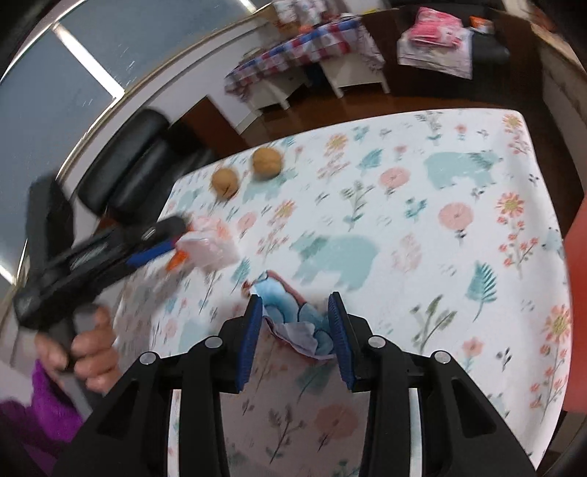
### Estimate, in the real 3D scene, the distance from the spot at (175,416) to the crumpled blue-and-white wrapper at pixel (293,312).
~159 mm

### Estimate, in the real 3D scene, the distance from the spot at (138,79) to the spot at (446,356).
~1929 mm

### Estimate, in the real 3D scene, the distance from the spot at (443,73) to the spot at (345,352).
~1294 mm

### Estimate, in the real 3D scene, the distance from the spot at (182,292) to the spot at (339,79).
~1562 mm

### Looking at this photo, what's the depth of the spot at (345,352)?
~77 mm

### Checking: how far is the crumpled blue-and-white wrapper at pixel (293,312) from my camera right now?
~127 mm

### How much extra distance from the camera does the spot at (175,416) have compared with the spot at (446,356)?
~73 mm

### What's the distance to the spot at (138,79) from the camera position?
~1000 mm

